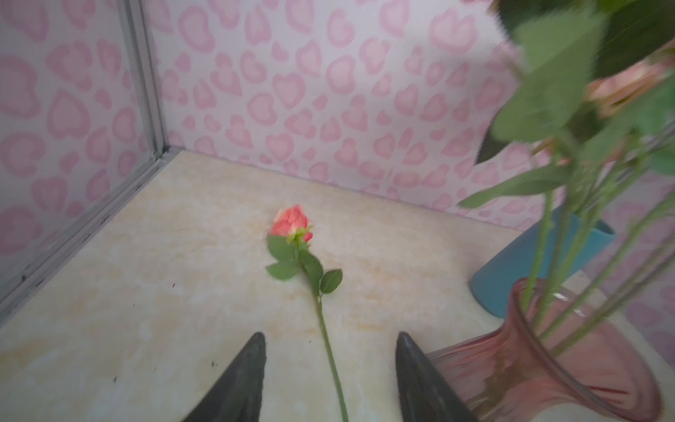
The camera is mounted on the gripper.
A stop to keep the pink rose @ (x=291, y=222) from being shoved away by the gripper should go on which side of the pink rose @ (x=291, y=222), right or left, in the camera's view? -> left
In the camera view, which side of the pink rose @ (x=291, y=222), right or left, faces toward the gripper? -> right
